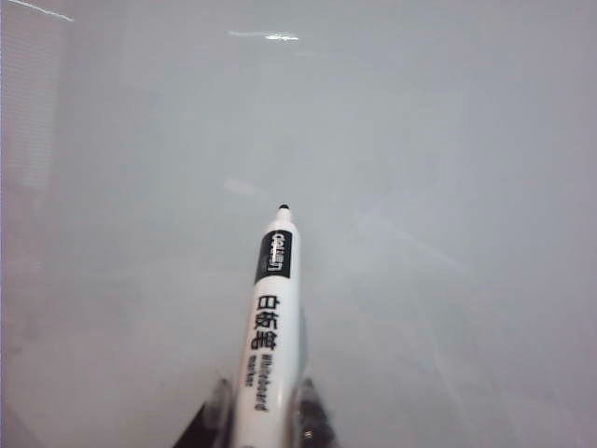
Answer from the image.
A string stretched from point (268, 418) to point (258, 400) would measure 0.005m.
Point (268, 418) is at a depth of 0.081m.
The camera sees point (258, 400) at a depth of 0.085m.
